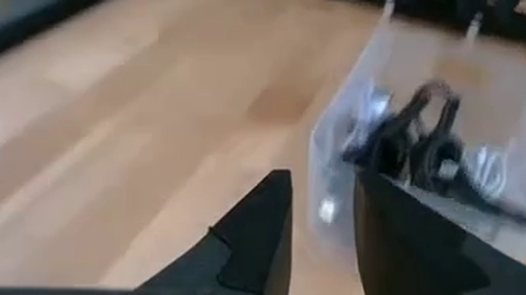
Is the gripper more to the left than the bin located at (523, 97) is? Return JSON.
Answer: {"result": true}
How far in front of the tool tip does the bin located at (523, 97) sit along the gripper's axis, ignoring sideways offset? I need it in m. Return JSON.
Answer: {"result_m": 0.302}
